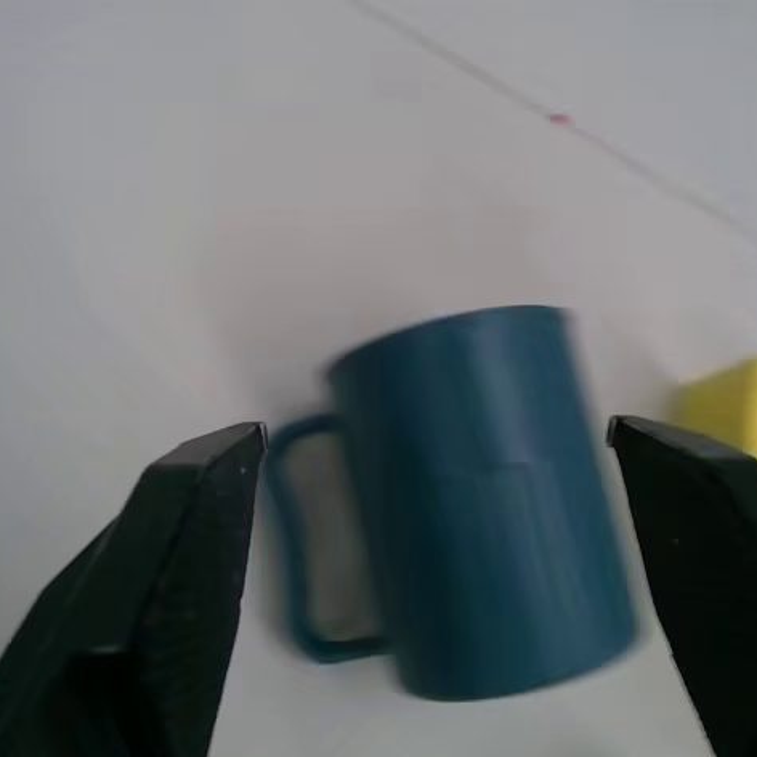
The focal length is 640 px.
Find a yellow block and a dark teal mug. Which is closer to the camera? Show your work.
Yellow block: at (754, 408), depth ~ 21.0 cm
Dark teal mug: at (459, 421), depth ~ 14.5 cm
Comparison: 14.5 < 21.0
Closer: dark teal mug
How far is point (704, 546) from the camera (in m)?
0.074
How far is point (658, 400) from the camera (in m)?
0.238
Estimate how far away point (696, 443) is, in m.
0.080
